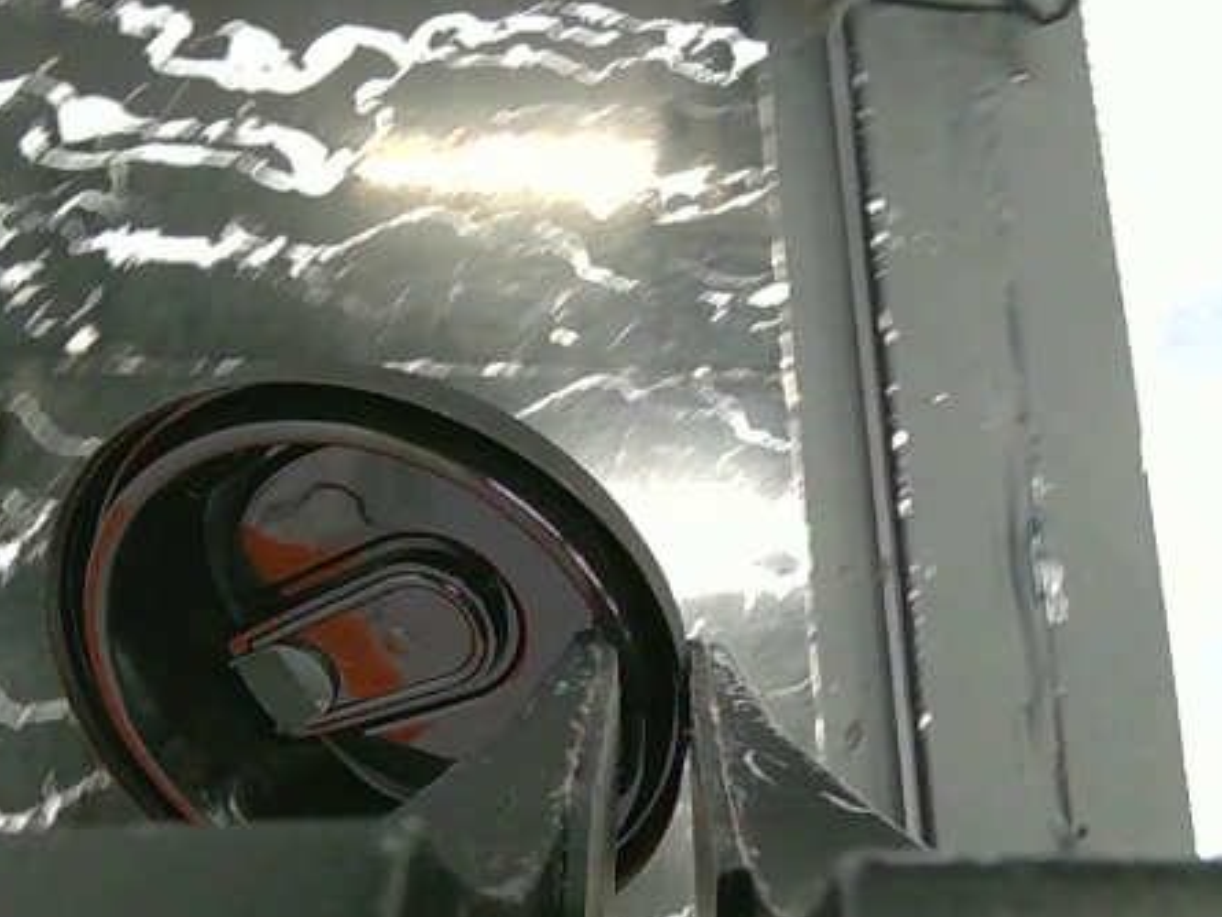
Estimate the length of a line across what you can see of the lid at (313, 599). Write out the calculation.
Physical size ≈ 8.6 cm
Opposite edges: (53, 565), (682, 648)
Apparent size = √((682 − 53)² + (648 − 565)²) = 634 px
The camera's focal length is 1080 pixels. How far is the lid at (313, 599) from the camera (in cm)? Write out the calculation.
Distance = focal length × physical size / apparent size = 1080 × 8.6 / 634 = 14.6 cm
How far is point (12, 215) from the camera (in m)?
0.361
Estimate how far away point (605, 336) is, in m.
0.411
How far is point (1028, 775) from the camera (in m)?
0.430
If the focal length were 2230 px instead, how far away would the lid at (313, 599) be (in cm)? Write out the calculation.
Distance = focal length × physical size / apparent size = 2230 × 8.6 / 634 = 30.2 cm
